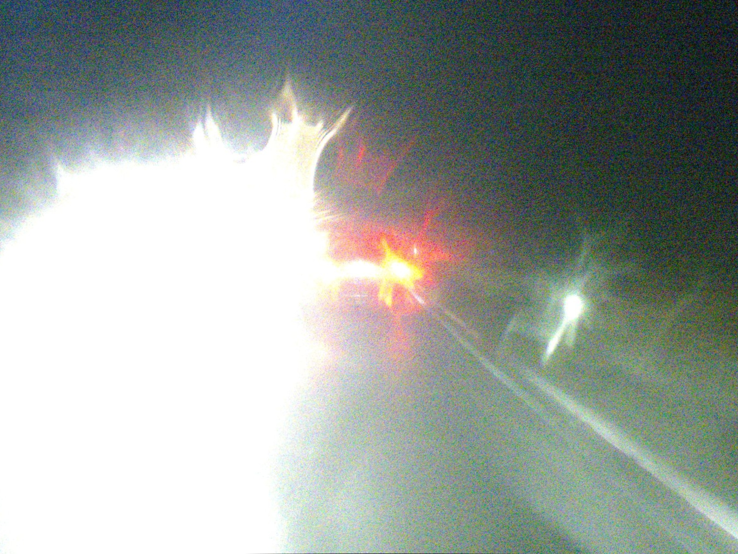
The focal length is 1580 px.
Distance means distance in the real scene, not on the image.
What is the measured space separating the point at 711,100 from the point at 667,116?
1.07 m

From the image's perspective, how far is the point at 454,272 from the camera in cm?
3116

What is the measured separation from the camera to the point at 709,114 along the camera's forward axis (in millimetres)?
31752

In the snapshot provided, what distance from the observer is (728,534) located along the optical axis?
308 inches

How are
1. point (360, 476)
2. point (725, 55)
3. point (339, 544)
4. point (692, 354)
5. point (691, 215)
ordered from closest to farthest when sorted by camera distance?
point (339, 544)
point (360, 476)
point (692, 354)
point (725, 55)
point (691, 215)

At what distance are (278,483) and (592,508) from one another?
2.04 meters

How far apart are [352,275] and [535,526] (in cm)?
2286

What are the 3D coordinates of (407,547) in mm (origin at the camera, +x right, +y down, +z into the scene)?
(187, 1311, 7730)

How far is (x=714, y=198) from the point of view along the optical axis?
3232 cm

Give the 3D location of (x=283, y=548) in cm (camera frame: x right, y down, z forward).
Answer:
(-42, 134, 785)

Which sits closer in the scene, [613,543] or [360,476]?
[613,543]

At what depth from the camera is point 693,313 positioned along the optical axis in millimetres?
24159

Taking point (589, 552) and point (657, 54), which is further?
point (657, 54)

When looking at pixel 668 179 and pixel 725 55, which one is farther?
pixel 668 179

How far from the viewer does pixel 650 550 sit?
25.3ft

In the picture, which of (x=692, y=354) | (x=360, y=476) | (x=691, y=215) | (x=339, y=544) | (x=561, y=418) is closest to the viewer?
(x=339, y=544)

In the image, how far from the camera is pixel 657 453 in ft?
36.3

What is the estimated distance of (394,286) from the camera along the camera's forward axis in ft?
102

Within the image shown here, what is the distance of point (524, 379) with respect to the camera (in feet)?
55.9

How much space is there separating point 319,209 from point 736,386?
52.8 feet

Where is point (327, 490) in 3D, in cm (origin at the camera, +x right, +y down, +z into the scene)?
(-25, 125, 937)

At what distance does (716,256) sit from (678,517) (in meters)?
22.5

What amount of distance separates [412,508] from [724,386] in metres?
7.69
